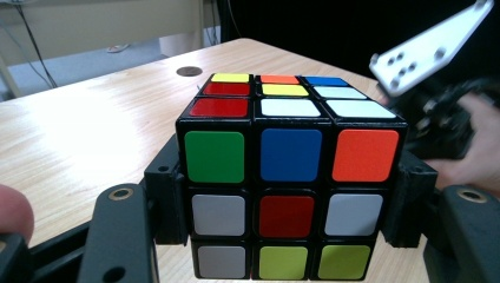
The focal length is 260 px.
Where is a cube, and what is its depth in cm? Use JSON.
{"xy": [283, 177], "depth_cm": 7.3}
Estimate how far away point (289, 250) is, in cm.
8.1
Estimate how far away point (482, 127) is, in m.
0.19
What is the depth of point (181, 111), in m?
0.38
